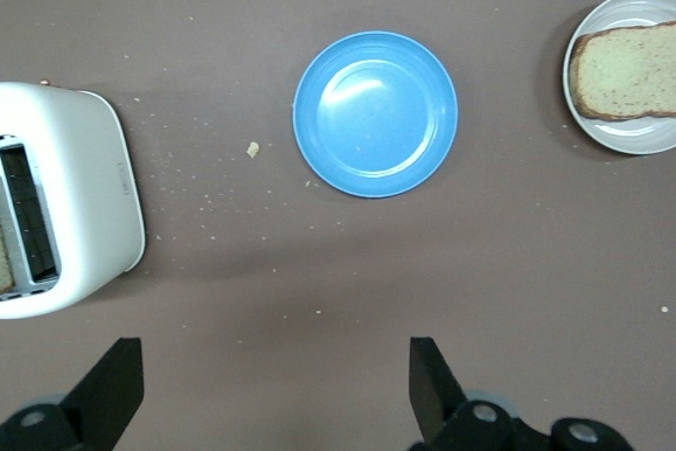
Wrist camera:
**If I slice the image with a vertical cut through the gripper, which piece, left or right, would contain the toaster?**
Left.

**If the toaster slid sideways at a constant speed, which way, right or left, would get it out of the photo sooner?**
Left.

